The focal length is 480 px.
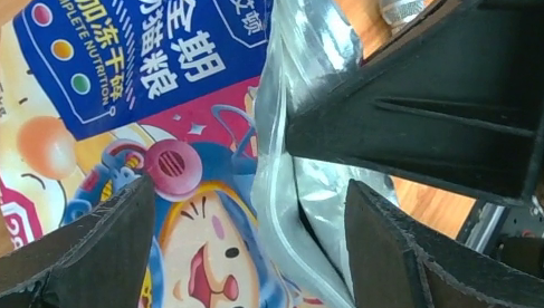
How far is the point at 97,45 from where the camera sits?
0.250 meters

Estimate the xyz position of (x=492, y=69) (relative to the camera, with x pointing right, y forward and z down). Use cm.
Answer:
(6.5, 14.4, -2.5)

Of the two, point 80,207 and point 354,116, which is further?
point 80,207

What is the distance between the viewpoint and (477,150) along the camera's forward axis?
0.159 metres

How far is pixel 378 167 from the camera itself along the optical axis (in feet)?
0.551

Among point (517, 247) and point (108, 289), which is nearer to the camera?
point (108, 289)

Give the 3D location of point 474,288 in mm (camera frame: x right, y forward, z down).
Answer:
(31, 76, 21)

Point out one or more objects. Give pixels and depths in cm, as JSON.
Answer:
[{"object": "silver inner lip", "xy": [307, 48], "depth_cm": 16.4}]

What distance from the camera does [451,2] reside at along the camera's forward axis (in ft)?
0.476

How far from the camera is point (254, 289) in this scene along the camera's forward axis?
21.3cm

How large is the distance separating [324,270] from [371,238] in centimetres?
6.6

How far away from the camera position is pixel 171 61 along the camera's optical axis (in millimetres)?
215

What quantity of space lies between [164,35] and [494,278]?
0.177 meters

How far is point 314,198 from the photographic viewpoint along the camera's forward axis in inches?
7.07

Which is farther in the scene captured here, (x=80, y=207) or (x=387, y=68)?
(x=80, y=207)

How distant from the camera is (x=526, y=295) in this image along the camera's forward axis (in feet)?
0.241

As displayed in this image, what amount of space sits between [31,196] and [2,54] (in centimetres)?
8.7

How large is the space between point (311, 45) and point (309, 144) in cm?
3.4
